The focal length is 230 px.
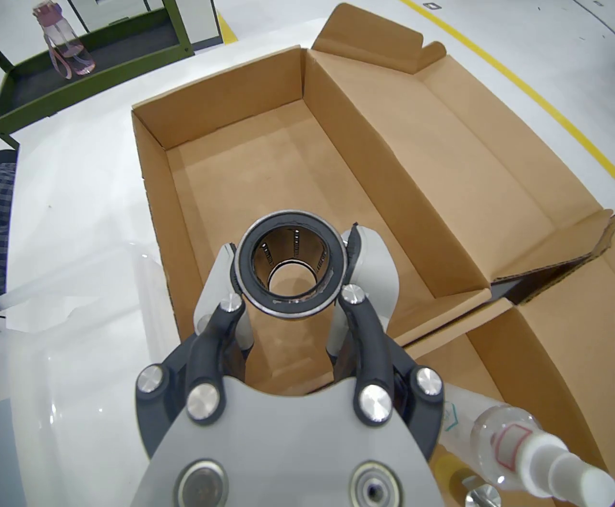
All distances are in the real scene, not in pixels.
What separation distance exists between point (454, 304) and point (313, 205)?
0.161 m

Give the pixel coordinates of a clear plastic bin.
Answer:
(52,384)

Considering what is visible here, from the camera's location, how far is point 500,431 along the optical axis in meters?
0.089

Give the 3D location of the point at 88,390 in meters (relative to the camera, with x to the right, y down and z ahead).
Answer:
(-0.201, 0.140, 0.211)

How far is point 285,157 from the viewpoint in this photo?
0.921 feet

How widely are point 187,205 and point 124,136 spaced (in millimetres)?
177

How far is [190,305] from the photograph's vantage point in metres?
0.188

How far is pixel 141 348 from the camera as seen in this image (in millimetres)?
221

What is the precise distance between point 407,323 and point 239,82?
0.311m

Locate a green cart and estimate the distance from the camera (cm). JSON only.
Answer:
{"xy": [96, 53], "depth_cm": 75.9}

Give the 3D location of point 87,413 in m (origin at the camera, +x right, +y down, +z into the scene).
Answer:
(-0.197, 0.159, 0.203)

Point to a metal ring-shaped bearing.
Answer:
(291, 307)

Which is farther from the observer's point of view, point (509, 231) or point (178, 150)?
point (178, 150)

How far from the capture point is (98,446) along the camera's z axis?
193 millimetres

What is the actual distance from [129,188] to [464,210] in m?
0.370

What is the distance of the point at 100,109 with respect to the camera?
0.352 m

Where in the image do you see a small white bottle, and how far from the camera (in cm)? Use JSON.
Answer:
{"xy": [516, 440], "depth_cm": 8.2}

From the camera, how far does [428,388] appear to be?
65 mm

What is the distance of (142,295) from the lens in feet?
0.455

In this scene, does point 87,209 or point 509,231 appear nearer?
point 509,231
